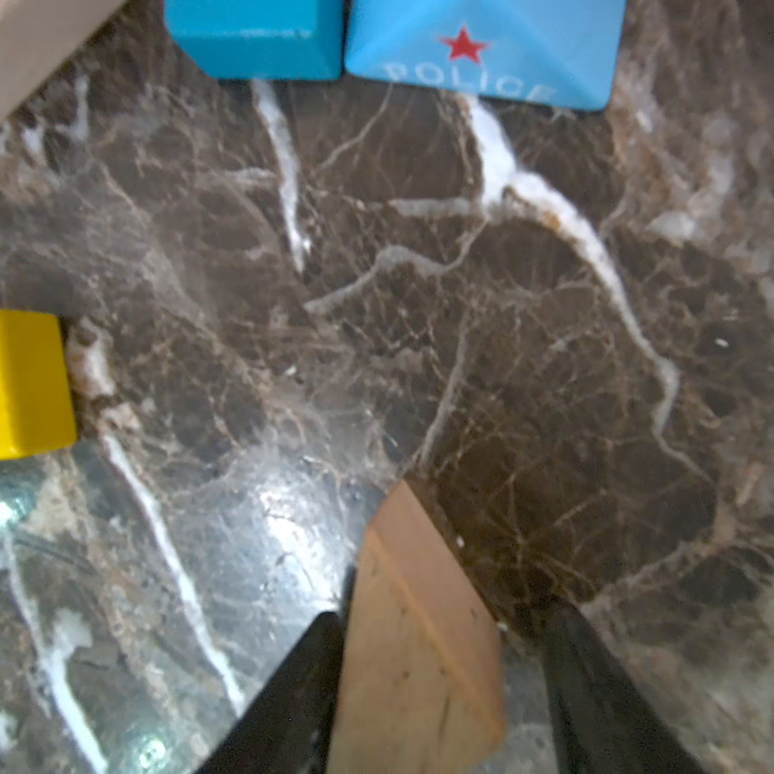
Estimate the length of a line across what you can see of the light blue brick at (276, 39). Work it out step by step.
Physical span ≈ 3.1 cm
Edges: (175, 39), (342, 39)
Span in the image = 342 − 175 = 167 px
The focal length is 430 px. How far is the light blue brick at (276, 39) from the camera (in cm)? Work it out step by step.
Depth = focal length × physical span ÷ span in the image = 430 × 3.1 ÷ 167 = 8.0 cm
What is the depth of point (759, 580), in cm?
9.4
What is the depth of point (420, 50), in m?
0.080
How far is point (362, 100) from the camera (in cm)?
9.3
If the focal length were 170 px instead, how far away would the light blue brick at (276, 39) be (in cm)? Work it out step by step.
Depth = focal length × physical span ÷ span in the image = 170 × 3.1 ÷ 167 = 3.2 cm
